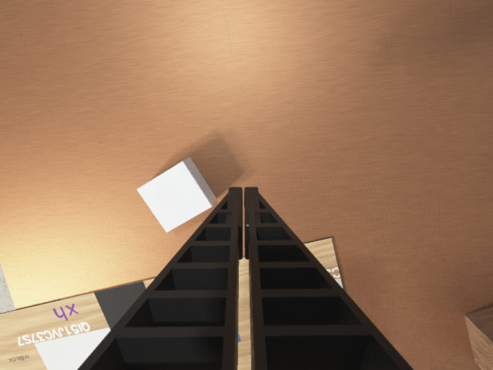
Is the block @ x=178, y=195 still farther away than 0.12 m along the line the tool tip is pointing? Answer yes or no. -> no
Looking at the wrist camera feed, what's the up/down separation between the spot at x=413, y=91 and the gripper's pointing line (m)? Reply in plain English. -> Go 0.043 m up.
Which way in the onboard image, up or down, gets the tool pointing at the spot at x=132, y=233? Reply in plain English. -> Needs to go down.
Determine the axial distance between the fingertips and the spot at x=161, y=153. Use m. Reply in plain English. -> 0.087 m or so.
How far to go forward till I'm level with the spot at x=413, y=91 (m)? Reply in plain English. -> Approx. 0.087 m.
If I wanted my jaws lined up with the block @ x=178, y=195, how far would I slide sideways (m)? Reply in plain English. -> Looks like 0.050 m left.
